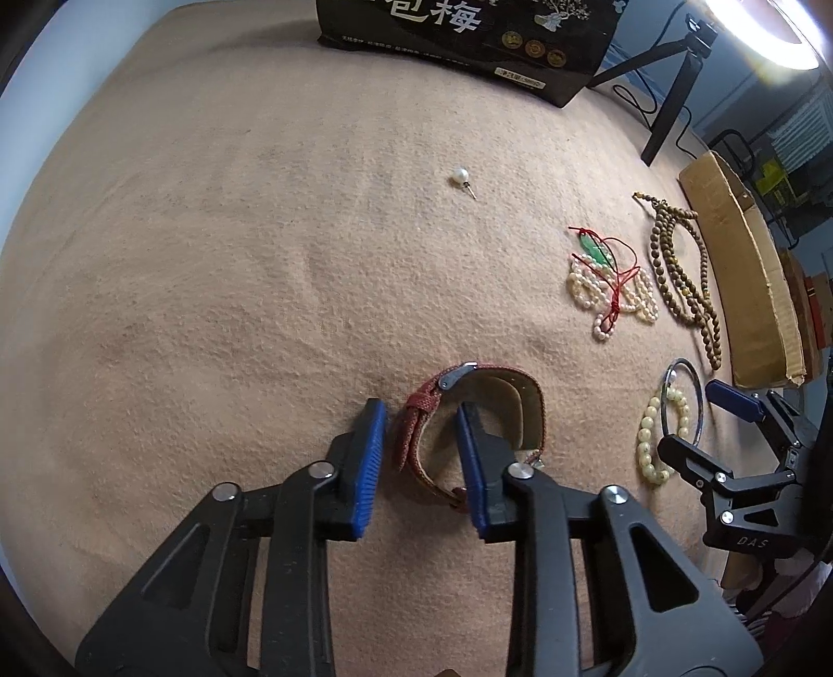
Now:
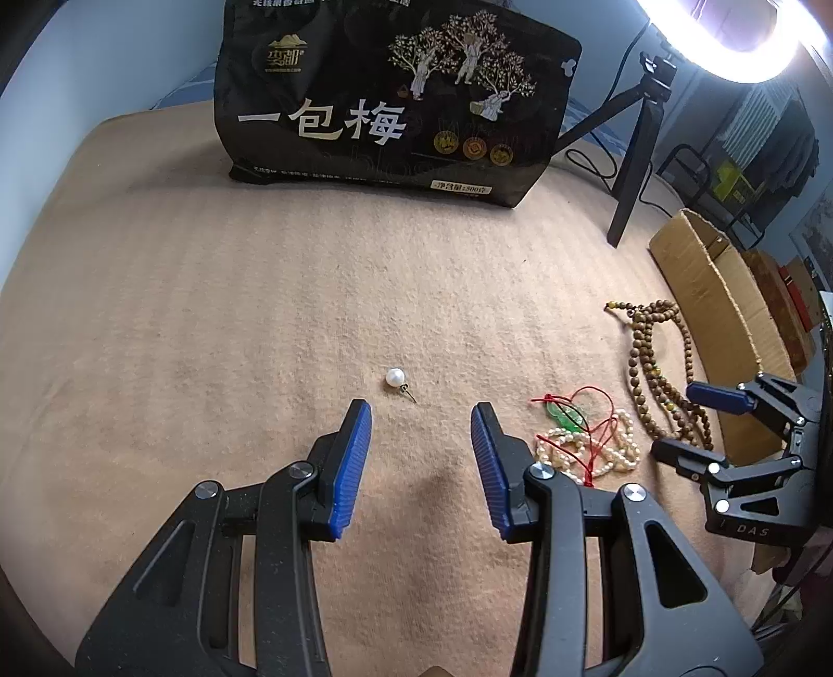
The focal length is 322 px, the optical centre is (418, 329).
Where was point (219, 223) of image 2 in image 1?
[311, 68]
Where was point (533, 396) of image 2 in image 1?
[570, 225]
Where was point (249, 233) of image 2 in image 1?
[339, 75]
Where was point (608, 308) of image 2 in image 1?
[635, 196]
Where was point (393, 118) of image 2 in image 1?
[471, 15]
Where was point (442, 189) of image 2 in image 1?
[504, 76]
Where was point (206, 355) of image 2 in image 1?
[296, 143]
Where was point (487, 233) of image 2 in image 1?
[538, 114]
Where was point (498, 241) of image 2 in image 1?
[547, 121]
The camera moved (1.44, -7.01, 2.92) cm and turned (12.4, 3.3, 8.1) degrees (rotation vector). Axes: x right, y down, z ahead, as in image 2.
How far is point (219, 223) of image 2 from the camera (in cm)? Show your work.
Same point in image 1: (311, 68)
Lens distortion: too large to triangulate
Depth ≈ 16.8 cm
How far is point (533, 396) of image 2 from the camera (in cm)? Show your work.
Same point in image 1: (570, 225)
Lens distortion: too large to triangulate
Depth ≈ 15.8 cm
